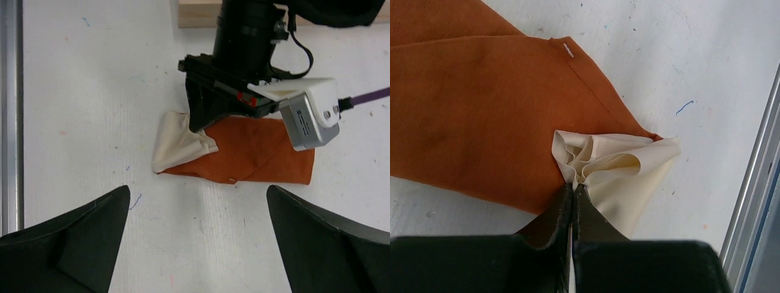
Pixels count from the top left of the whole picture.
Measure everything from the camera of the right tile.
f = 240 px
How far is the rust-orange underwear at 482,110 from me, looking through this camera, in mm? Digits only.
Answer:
112
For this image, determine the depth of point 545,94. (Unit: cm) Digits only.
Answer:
12.6
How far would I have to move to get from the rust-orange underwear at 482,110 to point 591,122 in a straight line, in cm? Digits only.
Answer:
6.1
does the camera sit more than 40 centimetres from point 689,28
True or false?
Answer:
False
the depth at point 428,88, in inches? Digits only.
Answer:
4.0
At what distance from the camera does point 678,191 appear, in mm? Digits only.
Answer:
214
